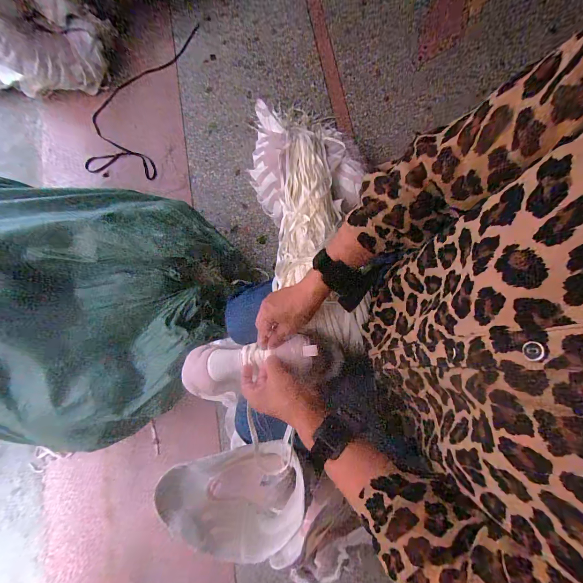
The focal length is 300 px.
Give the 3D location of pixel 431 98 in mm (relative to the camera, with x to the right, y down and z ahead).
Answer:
(515, -712, 1099)

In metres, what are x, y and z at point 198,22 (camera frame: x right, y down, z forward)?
(-0.422, -1.222, 1.354)

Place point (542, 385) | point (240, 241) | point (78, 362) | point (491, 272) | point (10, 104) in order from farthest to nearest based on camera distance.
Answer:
1. point (10, 104)
2. point (240, 241)
3. point (78, 362)
4. point (491, 272)
5. point (542, 385)

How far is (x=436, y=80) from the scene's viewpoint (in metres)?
1.058

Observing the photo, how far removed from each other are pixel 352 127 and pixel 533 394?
1163 mm

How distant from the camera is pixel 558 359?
171 millimetres

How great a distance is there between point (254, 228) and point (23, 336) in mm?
658

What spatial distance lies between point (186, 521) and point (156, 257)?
0.551m

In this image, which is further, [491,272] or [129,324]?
[129,324]

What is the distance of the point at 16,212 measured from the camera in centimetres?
71.7

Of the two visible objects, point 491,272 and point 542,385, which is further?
point 491,272

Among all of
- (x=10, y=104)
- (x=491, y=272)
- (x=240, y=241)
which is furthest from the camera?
(x=10, y=104)

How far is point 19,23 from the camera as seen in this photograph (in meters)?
1.158

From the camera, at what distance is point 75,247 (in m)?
0.693

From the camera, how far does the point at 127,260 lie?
0.721 meters

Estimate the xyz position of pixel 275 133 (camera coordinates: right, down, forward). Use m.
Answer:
(-0.047, -0.474, 0.896)

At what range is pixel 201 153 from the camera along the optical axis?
44.42 inches

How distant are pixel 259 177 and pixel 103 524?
1.079 m

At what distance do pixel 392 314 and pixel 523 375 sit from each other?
21.4 centimetres

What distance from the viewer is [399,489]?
28.4cm

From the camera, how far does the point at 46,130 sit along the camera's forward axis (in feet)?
4.240

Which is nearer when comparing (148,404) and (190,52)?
(148,404)

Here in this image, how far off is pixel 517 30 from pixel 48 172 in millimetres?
1597
